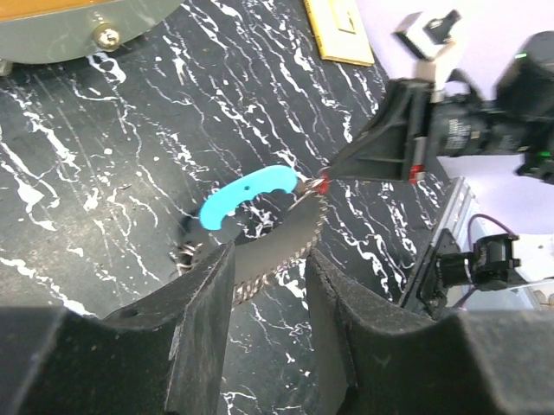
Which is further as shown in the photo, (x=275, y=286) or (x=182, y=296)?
(x=275, y=286)

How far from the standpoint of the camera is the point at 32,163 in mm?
296

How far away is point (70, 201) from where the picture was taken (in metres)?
0.31

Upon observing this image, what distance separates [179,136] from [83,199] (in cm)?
12.8

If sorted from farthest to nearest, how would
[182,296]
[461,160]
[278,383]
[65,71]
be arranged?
[461,160] > [278,383] > [65,71] > [182,296]

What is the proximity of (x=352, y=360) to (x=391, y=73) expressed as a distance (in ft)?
2.62

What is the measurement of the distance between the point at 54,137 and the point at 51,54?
0.07 meters

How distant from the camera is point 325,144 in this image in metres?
0.55

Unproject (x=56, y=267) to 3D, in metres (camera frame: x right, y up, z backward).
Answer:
(-0.184, -0.050, -0.290)

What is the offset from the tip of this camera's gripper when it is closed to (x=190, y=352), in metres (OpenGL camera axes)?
(-0.016, -0.012, 0.075)

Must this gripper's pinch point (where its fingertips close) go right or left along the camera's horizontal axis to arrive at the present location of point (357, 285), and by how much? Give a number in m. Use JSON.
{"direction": "right", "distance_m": 0.027}

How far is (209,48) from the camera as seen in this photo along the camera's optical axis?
448 mm

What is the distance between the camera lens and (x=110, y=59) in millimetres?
361

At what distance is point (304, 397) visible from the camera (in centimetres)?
41.3

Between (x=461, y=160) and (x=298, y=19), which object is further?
(x=461, y=160)

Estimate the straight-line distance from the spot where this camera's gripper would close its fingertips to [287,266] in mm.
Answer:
278

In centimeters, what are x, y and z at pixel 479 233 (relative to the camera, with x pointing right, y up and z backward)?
(51.0, -5.9, -82.4)

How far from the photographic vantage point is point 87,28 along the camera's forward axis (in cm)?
28.5

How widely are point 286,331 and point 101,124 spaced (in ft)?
1.02

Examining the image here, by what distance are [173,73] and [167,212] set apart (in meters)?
0.17

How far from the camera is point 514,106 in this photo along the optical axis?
1.001 ft

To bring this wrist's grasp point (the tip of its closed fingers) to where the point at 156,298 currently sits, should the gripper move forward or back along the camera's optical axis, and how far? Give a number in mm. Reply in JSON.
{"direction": "back", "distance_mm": 63}

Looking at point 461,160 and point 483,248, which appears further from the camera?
point 461,160

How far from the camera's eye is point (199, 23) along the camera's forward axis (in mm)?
447

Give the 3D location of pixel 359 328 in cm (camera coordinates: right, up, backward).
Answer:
(1.6, -2.2, -6.2)

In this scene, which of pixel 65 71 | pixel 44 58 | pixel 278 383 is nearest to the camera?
pixel 44 58

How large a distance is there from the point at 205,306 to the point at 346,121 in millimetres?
558
